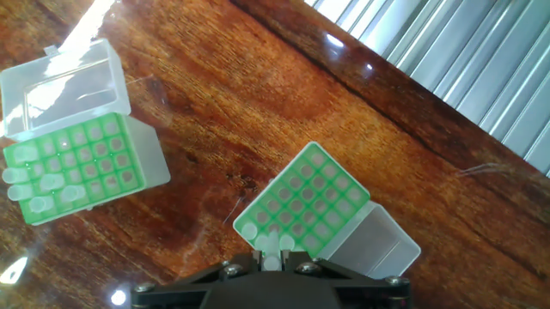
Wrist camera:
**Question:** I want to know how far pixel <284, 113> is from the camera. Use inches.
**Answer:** 21.2in

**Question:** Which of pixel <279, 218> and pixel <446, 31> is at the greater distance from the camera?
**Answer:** Pixel <446, 31>

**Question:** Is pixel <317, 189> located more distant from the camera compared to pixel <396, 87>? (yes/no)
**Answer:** No

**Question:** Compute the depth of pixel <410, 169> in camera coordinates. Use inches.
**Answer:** 21.3in

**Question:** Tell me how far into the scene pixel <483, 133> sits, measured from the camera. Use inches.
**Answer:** 21.5in

